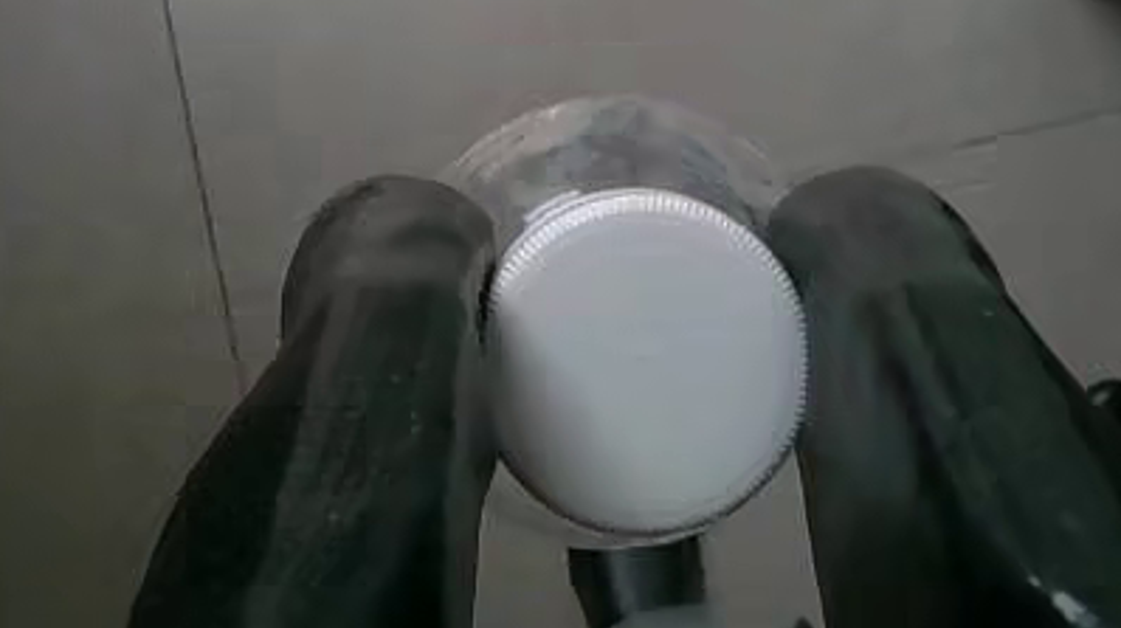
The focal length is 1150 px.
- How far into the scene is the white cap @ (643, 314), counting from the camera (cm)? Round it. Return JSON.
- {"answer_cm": 9}
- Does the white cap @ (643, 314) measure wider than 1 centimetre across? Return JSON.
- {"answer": true}
